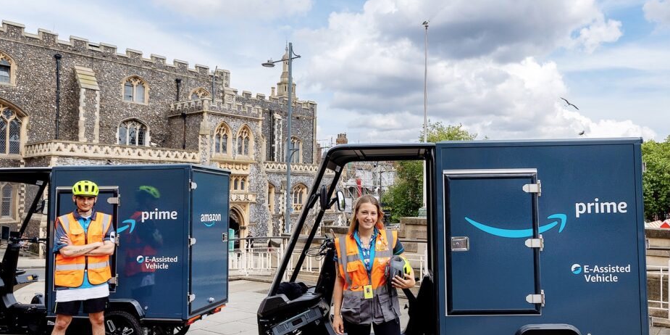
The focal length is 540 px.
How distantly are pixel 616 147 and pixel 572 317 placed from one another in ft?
4.97

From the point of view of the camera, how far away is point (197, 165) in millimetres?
6772

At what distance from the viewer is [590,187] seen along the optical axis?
454cm

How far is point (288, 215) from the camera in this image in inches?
1123

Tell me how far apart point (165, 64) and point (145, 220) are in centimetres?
3612

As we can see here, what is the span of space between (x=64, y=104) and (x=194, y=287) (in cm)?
3239

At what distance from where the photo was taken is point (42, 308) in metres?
6.83

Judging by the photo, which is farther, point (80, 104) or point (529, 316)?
point (80, 104)

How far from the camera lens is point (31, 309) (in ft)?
22.2

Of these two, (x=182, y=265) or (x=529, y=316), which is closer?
(x=529, y=316)

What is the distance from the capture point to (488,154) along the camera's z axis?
4.64 meters

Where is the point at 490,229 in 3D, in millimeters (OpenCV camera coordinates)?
(1346, 535, 4588)

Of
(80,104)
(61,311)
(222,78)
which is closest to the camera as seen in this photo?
(61,311)

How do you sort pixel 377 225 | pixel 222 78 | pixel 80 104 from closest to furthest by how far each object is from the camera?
pixel 377 225, pixel 80 104, pixel 222 78

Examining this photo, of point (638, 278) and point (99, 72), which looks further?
point (99, 72)

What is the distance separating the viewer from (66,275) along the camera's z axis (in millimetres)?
5698

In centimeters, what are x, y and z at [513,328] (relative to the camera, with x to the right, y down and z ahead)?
(153, 139, 455)

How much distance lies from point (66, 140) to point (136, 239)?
29.6 metres

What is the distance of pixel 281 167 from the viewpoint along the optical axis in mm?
42541

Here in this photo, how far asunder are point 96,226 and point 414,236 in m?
8.15

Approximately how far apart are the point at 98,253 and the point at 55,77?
32919 mm

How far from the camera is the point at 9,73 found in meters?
32.6

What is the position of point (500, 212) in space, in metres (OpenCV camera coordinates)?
(1.43, 0.39, 4.60)
